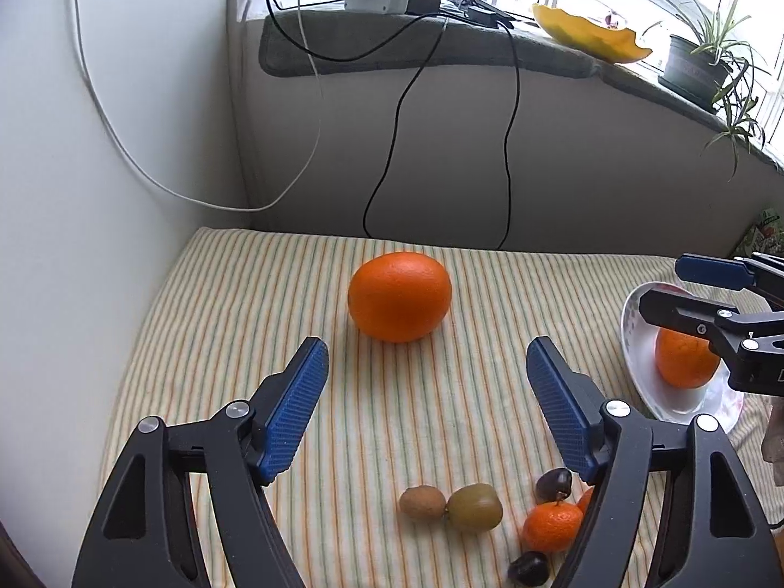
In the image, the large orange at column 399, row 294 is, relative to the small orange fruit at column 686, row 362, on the left.
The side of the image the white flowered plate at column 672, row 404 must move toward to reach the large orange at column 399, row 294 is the left.
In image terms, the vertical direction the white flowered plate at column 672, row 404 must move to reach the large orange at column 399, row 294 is up.
